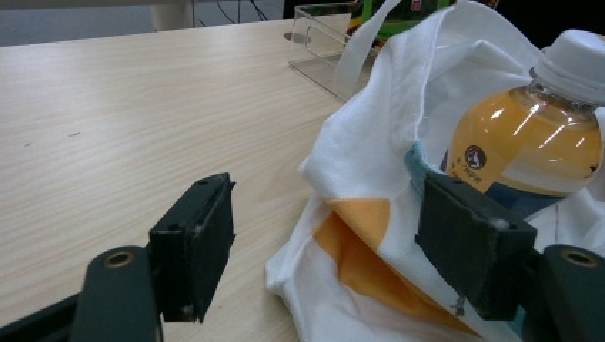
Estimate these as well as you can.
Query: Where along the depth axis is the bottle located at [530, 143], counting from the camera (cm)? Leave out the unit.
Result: 13.0
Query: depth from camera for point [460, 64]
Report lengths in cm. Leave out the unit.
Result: 26.0
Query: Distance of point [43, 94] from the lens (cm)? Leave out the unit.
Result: 30.5
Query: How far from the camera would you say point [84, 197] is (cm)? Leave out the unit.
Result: 22.7
